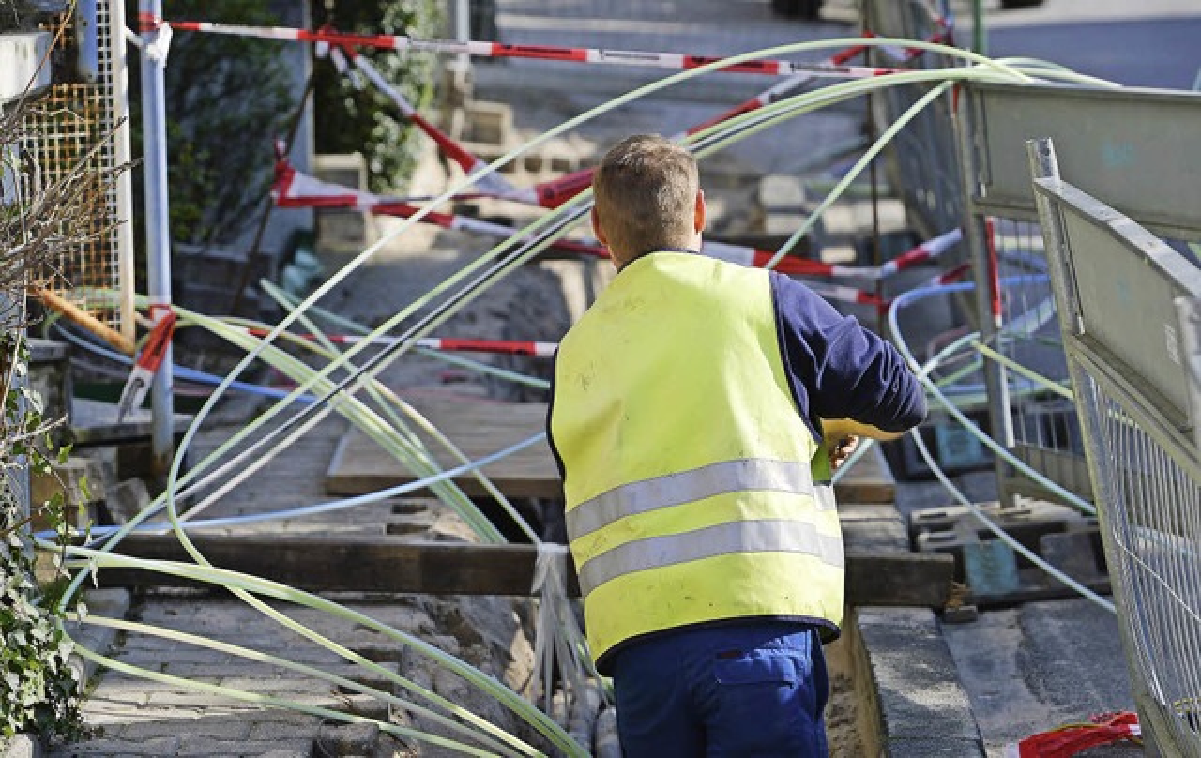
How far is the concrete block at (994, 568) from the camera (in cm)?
1340.4
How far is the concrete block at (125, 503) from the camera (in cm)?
1333.0
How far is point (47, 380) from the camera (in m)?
12.71
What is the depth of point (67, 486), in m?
12.48
